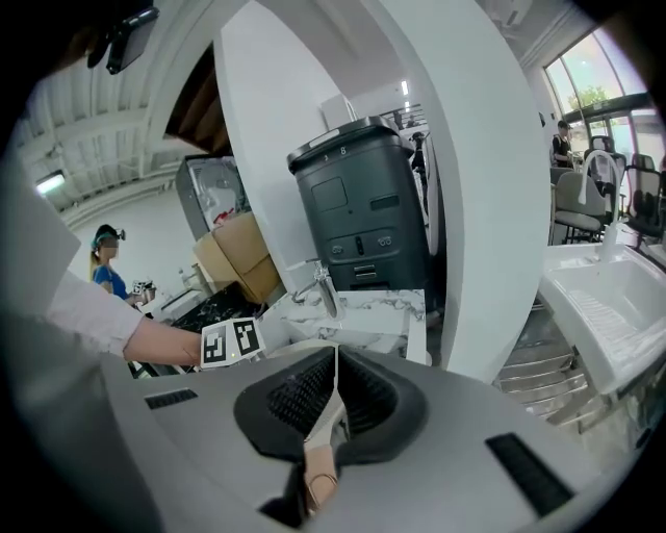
Question: what is distance of the dark grey bin at (363, 213) to the camera
a: 13.0 inches b: 49.4 inches c: 96.2 inches d: 25.4 inches
Answer: d: 25.4 inches

Question: How far does the camera sit from the marble counter at (363, 311)?
a: 28.1 inches b: 16.3 inches
Answer: b: 16.3 inches

Question: The chrome tap at (323, 290) is how far from pixel (435, 251)?
a: 19.1 inches b: 36.9 inches
Answer: b: 36.9 inches

Question: What is the depth separation between the chrome tap at (323, 290) and pixel (372, 240), the farther of the two?
a: 11.8 inches b: 17.6 inches c: 26.1 inches d: 38.7 inches
Answer: a: 11.8 inches

Question: Please report the distance between the lens and pixel (461, 365).
a: 15.6 inches b: 9.1 inches
Answer: a: 15.6 inches

Question: How far into the scene is pixel (435, 251), counting from the camera?
a: 38.1 inches b: 7.6 inches c: 13.0 inches d: 22.3 inches
Answer: a: 38.1 inches

Question: distance from camera to pixel (454, 331)?
a: 25.6 inches b: 15.0 inches
Answer: b: 15.0 inches

